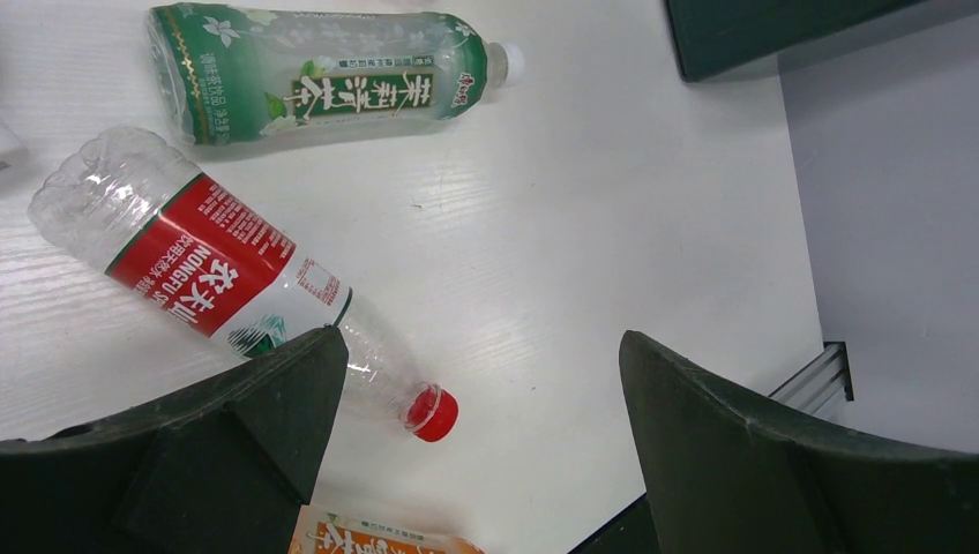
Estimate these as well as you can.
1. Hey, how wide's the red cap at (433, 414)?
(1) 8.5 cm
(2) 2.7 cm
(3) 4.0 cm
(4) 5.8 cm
(2) 2.7 cm
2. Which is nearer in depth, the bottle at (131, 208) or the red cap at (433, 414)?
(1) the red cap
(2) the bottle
(2) the bottle
